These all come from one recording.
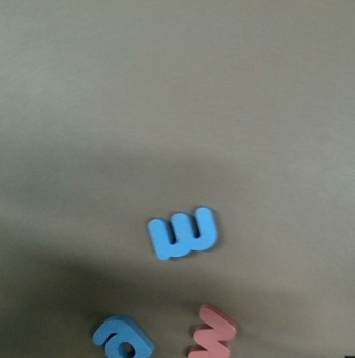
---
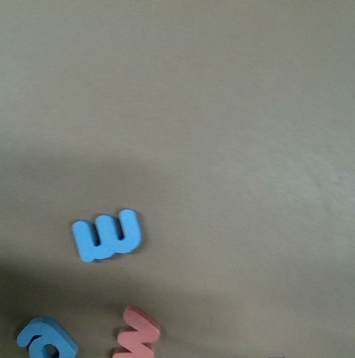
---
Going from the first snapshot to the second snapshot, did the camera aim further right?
yes

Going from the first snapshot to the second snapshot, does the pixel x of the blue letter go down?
yes

